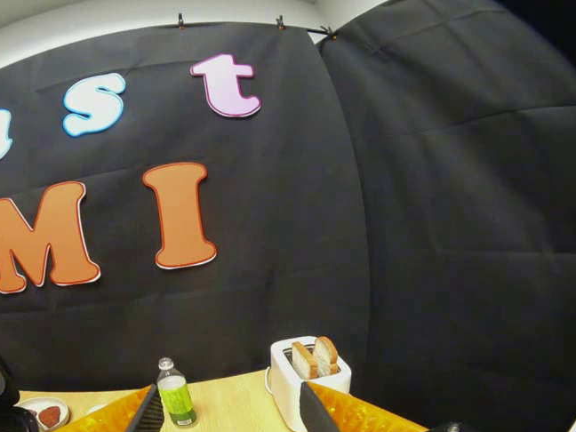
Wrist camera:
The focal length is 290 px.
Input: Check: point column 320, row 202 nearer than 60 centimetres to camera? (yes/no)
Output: no
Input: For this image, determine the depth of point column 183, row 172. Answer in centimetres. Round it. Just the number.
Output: 71
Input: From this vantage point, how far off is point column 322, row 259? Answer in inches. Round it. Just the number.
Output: 33
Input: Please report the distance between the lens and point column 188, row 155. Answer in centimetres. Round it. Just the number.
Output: 72
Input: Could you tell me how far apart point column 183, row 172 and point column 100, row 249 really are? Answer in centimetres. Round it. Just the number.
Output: 32
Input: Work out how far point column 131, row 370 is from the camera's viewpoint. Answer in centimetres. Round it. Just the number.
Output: 59
